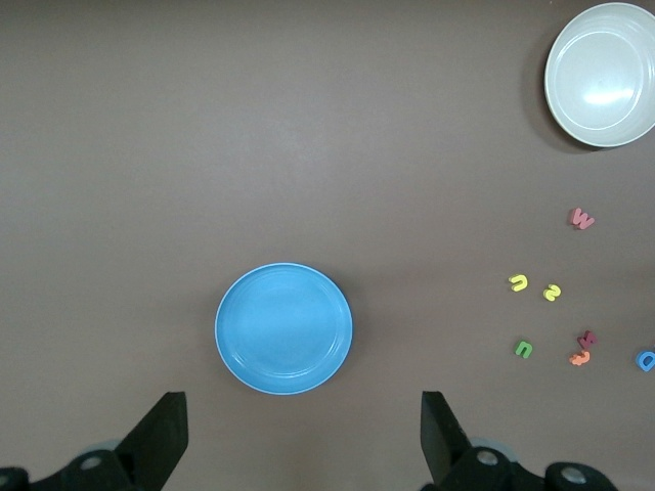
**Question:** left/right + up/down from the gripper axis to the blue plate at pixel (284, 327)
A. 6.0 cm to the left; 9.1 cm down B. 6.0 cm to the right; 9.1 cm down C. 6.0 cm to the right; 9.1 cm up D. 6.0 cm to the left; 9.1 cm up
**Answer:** A.

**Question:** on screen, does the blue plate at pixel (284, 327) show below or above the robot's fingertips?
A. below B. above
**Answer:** B.

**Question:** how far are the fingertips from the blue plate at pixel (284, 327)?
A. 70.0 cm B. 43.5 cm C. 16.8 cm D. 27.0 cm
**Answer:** B.

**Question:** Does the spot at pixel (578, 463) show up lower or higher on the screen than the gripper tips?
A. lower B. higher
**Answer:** A.

